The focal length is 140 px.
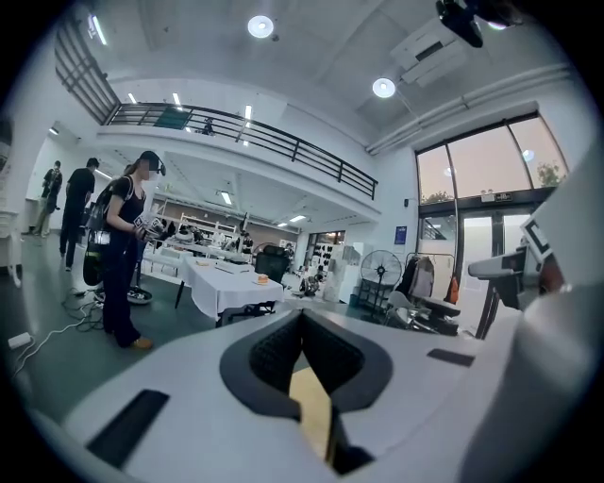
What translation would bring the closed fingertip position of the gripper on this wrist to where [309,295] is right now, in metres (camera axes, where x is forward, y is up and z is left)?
(4.190, -1.670, -0.279)

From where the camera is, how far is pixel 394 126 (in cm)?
320.8

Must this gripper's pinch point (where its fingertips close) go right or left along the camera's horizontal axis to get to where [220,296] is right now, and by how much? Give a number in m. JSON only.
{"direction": "left", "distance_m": 0.507}

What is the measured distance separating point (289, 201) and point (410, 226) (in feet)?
11.09

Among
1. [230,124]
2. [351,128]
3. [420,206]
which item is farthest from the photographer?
[351,128]

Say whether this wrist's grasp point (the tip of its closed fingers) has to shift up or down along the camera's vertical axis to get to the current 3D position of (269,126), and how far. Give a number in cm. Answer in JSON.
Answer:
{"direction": "up", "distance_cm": 261.3}

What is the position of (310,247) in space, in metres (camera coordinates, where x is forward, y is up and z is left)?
(5.920, -0.275, -0.421)

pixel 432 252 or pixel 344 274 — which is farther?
pixel 344 274

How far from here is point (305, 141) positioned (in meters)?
2.99

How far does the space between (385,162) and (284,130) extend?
314.5 centimetres

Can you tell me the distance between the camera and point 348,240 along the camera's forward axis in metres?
4.73

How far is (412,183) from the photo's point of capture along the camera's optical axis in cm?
285.6

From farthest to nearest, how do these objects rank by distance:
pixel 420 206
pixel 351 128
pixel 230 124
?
1. pixel 351 128
2. pixel 420 206
3. pixel 230 124

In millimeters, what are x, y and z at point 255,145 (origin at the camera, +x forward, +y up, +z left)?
(2613, 2026, 945)

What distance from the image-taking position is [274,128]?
2.68 metres

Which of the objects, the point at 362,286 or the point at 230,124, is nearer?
the point at 230,124

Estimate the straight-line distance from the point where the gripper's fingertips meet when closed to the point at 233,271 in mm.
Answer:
1379

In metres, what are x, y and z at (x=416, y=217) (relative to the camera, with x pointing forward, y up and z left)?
(2.836, 0.570, -2.804)

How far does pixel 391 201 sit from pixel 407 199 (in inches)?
20.09

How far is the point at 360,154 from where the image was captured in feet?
12.61

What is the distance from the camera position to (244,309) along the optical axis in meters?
1.92

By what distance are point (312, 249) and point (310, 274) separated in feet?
3.81

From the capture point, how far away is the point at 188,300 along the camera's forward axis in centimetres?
177.2

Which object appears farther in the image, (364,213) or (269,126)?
(364,213)

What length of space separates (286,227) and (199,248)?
3.69 metres

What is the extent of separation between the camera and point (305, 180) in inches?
111.30

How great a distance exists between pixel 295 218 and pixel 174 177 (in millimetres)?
4301
